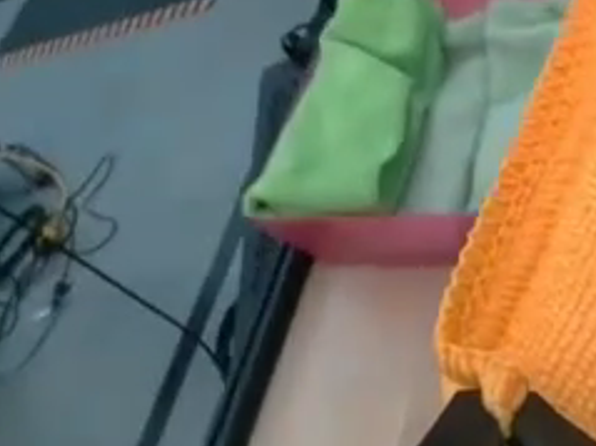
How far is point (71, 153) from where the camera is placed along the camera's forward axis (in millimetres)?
2937

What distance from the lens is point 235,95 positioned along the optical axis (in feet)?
8.219

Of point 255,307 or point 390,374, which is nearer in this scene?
point 390,374

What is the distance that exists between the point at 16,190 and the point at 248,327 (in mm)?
2632

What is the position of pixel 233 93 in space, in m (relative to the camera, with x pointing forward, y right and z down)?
(2.524, -0.182, -0.383)

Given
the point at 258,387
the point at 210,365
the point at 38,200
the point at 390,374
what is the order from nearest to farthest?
1. the point at 390,374
2. the point at 258,387
3. the point at 210,365
4. the point at 38,200

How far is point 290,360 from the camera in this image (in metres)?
0.533

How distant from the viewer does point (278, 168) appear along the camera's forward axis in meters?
0.523

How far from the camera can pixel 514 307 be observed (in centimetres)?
11.6

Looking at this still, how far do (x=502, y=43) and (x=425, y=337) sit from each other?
191mm

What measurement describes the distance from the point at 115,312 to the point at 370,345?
1847mm

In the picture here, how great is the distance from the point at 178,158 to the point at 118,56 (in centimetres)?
81.6

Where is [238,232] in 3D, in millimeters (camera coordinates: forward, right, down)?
(2131, -145, 30)

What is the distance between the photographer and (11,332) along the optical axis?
8.325 feet

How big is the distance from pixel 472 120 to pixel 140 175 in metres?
2.152

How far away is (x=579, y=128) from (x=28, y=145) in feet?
10.584

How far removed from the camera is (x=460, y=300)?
11.9 cm

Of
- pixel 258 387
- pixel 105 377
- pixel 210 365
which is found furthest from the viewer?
pixel 105 377

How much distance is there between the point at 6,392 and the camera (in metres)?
2.378

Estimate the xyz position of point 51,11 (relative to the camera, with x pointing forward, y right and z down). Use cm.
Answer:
(377.8, -104.2, -90.4)

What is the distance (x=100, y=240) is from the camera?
2.519m

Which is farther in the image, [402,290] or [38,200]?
[38,200]

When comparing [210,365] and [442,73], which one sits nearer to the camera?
[442,73]
